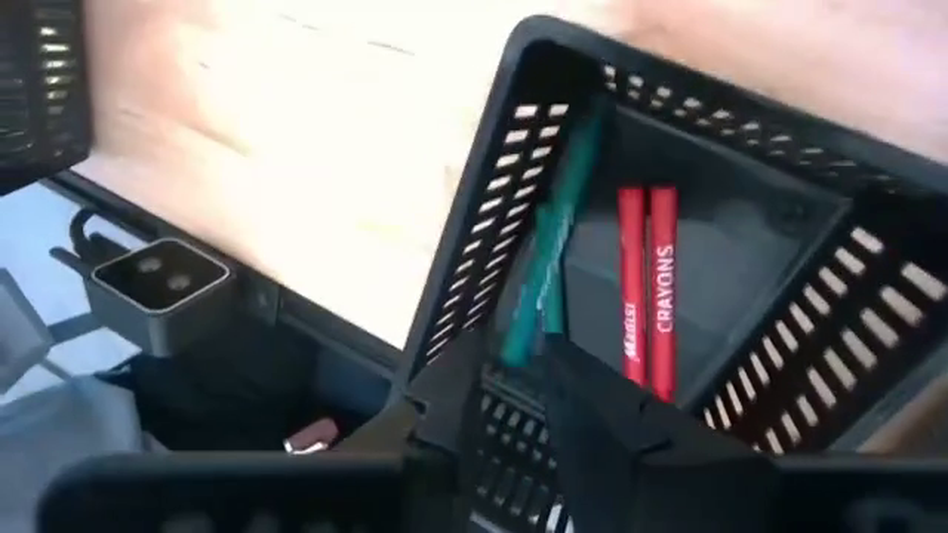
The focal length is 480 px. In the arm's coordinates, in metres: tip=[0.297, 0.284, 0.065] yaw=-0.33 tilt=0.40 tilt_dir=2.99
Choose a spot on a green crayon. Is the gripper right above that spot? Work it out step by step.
Green crayon: pixel (547, 267)
Going straight down, the gripper lands at: (579, 241)
Gap right in the picture ~ -0.009 m
Gap up in the picture ~ -0.010 m
Picture right, in the arm's axes = (cos(yaw), sin(yaw)) = (cos(-0.33), sin(-0.33)) = (0.946, -0.324)
Picture up, in the arm's axes = (-sin(yaw), cos(yaw)) = (0.324, 0.946)
Move = gap right * picture right + gap up * picture up = -0.009 * (0.946, -0.324) + (-0.010) * (0.324, 0.946) = (-0.012, -0.007) m
New position = tip + move = (0.297, 0.284) + (-0.012, -0.007) = (0.285, 0.277) m
Distance to move = sqrt((-0.012)**2 + (-0.007)**2) = 0.014 m
Lined up (within 0.02 m)? 0.014 < 0.02, so yes
